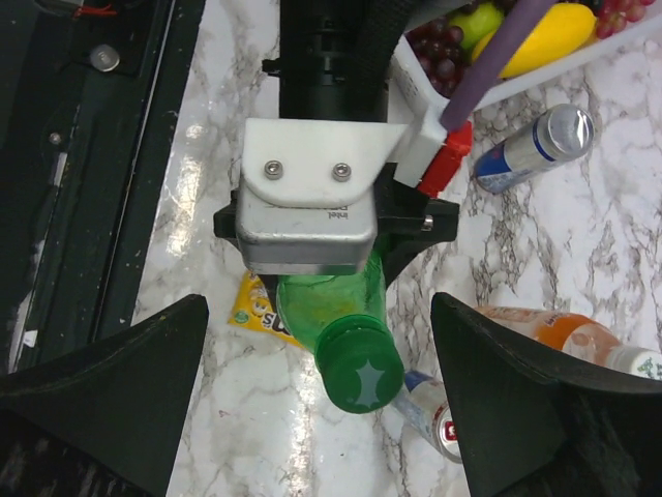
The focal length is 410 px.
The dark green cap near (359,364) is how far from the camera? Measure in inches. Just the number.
5.6
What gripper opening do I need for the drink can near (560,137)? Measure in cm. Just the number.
4.9
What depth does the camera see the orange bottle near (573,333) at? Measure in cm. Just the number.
29.3
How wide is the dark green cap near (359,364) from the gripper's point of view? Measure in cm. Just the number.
2.8
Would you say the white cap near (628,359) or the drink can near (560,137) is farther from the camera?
drink can
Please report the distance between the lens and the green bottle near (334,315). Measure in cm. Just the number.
17.0
